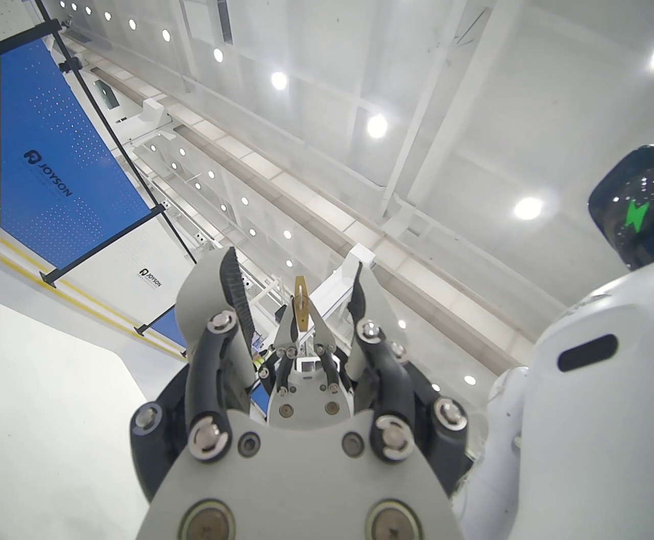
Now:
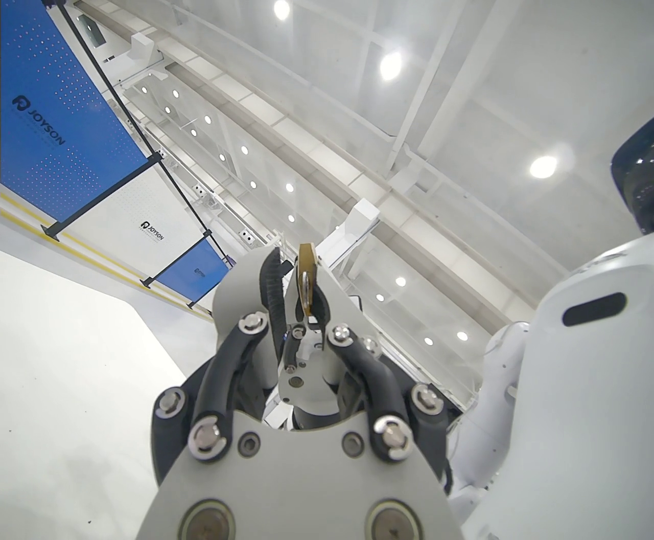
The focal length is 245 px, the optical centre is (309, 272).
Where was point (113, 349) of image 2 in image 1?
[94, 403]
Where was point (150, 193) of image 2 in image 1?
[151, 241]
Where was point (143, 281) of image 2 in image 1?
[137, 328]
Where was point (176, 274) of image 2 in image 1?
[171, 321]
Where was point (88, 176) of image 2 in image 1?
[92, 225]
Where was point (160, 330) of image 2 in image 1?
[150, 380]
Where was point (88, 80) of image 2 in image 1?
[99, 139]
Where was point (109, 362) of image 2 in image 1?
[88, 418]
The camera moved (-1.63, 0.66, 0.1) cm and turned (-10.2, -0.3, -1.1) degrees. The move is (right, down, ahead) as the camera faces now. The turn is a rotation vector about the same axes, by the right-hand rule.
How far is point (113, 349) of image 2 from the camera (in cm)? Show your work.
Same point in image 1: (94, 403)
Lens distortion: too large to triangulate
Estimated depth ~ 45.5 cm
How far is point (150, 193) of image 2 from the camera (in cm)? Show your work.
Same point in image 1: (151, 241)
Lens distortion: small
Corrected for the turn = (151, 241) rotated by (10.2, 0.3, 1.1) degrees = (147, 192)
Shift in x = 147 - 150 = -3 px, too small to triangulate
Estimated depth ~ 240.7 cm
